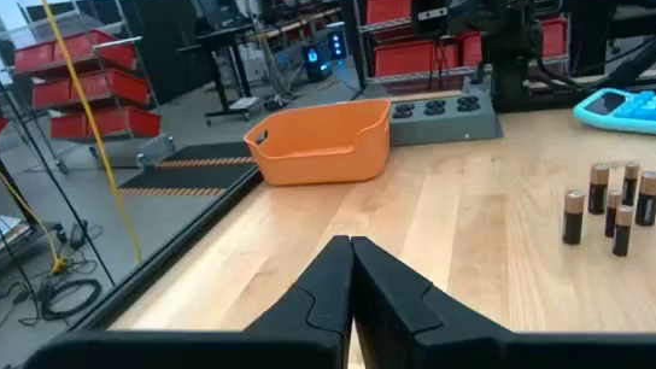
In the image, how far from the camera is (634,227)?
0.349 metres

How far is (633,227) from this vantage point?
1.146ft

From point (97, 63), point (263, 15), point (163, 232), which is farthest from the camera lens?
point (263, 15)

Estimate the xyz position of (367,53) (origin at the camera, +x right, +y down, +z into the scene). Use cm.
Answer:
(28.1, -94.4, 282.5)

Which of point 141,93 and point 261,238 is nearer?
point 261,238

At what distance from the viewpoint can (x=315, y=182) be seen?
1.822 ft

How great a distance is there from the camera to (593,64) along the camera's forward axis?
3.323 feet

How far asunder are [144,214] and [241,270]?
263.2 cm

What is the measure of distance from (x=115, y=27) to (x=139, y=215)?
1834 millimetres

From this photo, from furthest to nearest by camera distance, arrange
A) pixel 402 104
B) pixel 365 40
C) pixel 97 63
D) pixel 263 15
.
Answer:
pixel 263 15, pixel 97 63, pixel 365 40, pixel 402 104

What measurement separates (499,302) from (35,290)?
2.577 meters

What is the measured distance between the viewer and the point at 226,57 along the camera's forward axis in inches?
183.58

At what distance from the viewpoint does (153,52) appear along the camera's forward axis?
14.464 feet

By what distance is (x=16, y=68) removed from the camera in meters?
3.477

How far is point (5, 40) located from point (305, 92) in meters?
2.968

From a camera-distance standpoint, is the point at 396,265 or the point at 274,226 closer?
the point at 396,265

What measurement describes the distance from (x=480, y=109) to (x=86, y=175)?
13.727 ft

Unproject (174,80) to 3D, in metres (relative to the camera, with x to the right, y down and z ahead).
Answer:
(-1.870, -1.267, 4.695)

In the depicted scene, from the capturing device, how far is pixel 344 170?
0.529 meters

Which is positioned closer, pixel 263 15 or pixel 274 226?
pixel 274 226

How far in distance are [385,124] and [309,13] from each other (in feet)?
15.433

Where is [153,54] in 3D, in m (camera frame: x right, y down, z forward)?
(-1.996, -1.483, 4.410)

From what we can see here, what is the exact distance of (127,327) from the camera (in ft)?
1.191
